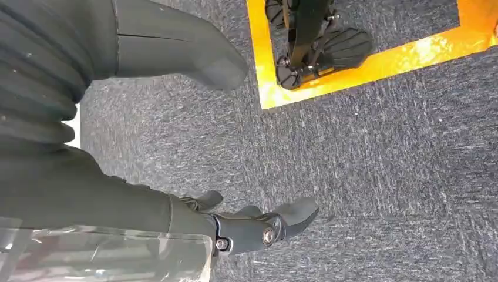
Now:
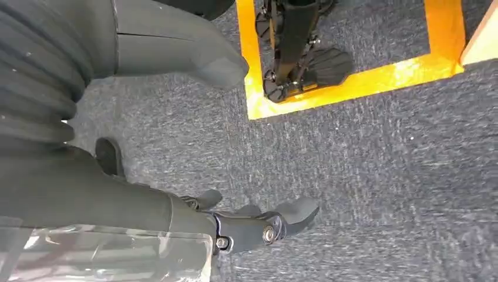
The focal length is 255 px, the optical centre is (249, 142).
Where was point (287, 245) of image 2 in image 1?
[306, 238]
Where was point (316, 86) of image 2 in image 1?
[333, 69]
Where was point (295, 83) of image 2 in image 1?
[310, 67]
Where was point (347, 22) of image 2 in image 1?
[364, 0]
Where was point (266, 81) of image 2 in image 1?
[279, 67]
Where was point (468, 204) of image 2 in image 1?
out of view
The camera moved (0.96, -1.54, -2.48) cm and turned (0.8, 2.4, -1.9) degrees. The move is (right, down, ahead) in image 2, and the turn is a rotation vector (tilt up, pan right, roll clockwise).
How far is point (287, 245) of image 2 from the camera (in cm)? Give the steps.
Same point in image 1: (306, 238)
Lens distortion: small
Corrected for the turn = (306, 238) rotated by (-0.8, -2.4, 1.9) degrees = (292, 243)
Disparity in x = 292 - 287 = 5 px, too small to triangulate
Depth by eye ≈ 63.8 cm
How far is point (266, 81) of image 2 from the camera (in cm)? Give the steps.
Same point in image 1: (279, 67)
Lens distortion: small
Corrected for the turn = (279, 67) rotated by (-0.8, -2.4, 1.9) degrees = (271, 72)
Disparity in y = 72 - 81 = -9 px, too small to triangulate
Depth by eye ≈ 64.0 cm
